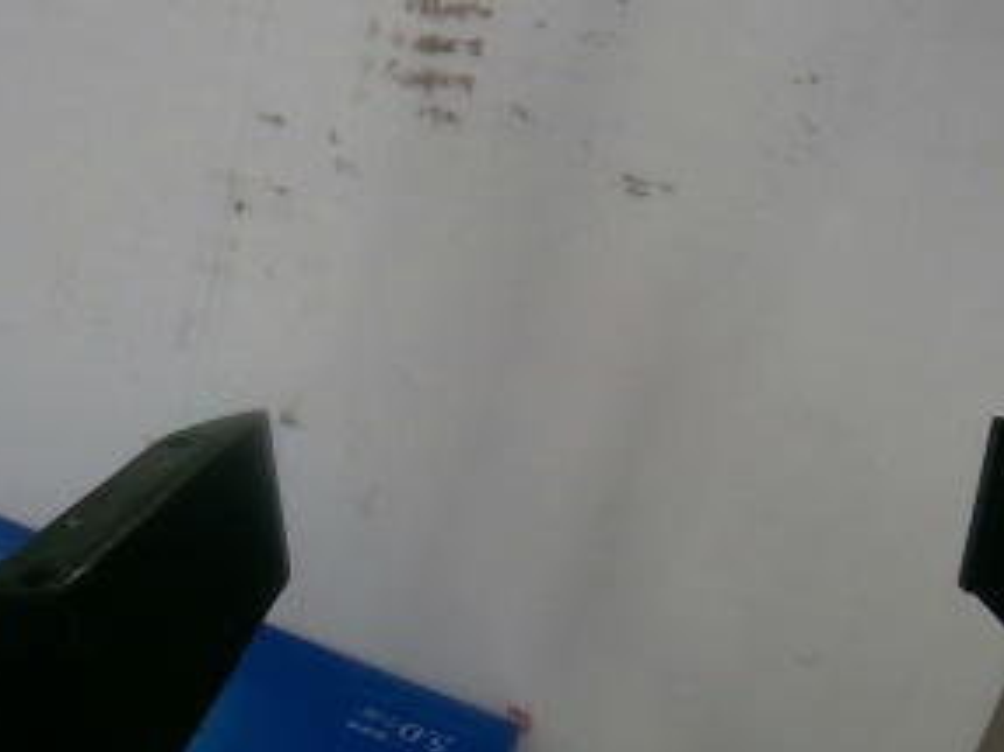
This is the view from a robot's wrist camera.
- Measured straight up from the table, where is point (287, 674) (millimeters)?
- around 20 millimetres
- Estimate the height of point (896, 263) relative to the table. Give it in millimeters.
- around 0 millimetres
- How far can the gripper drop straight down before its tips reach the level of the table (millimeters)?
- around 136 millimetres
